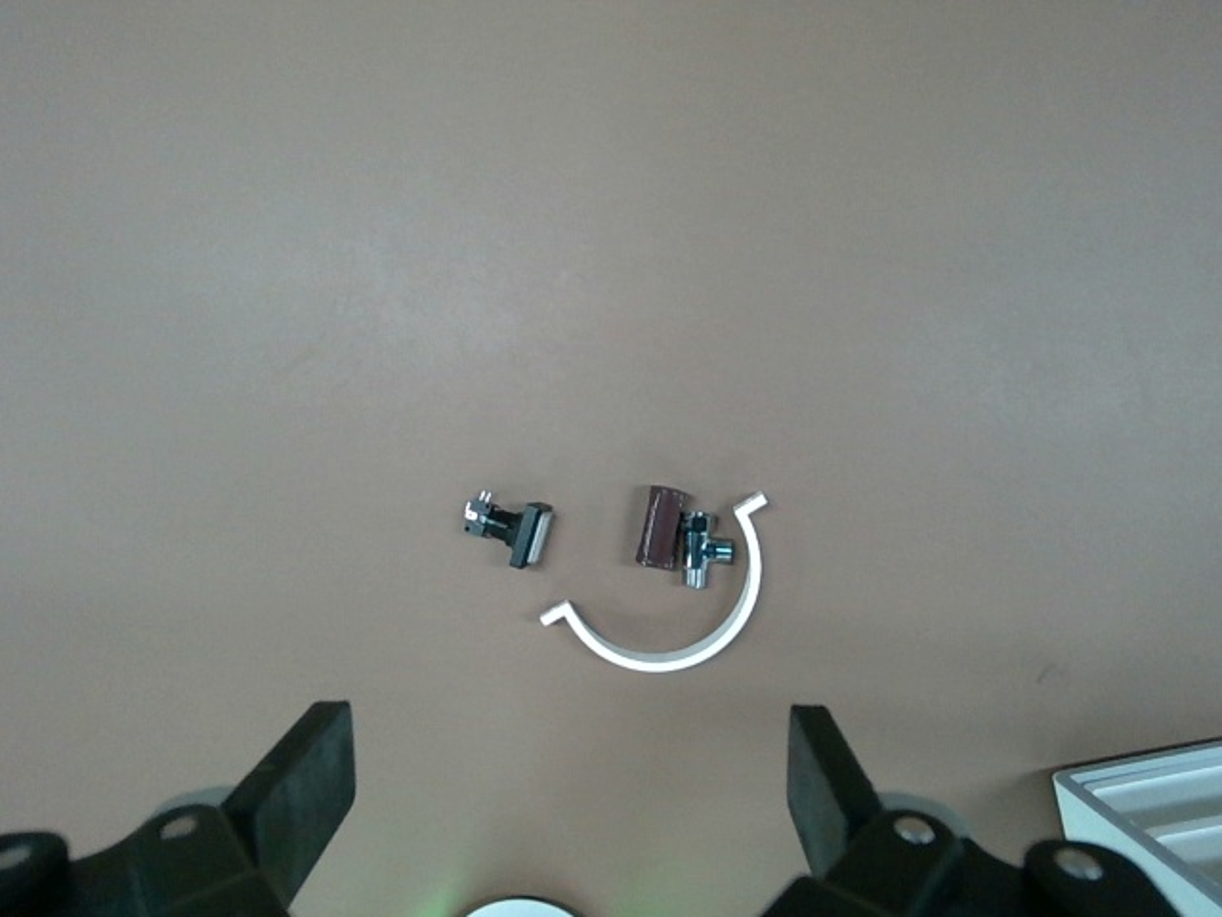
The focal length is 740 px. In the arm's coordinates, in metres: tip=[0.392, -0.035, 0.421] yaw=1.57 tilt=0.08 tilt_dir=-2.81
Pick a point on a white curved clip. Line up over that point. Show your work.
White curved clip: pixel (701, 650)
Where the gripper would land: (620, 539)
Error right in the picture ≈ 0.062 m
Error up in the picture ≈ -0.085 m
Picture right, in the arm's axes = (cos(yaw), sin(yaw)) = (cos(1.57), sin(1.57)) = (0.001, 1.000)
Picture up, in the arm's axes = (-sin(yaw), cos(yaw)) = (-1.000, 0.001)
Move = error right * picture right + error up * picture up = 0.062 * (0.001, 1.000) + (-0.085) * (-1.000, 0.001) = (0.085, 0.062) m
Goal = tip + move = (0.392, -0.035) + (0.085, 0.062) = (0.477, 0.027) m
Length of the move = sqrt(0.085^2 + 0.062^2) = 0.105 m
Lined up before moving (within 0.02 m)? 0.105 >= 0.02, so no
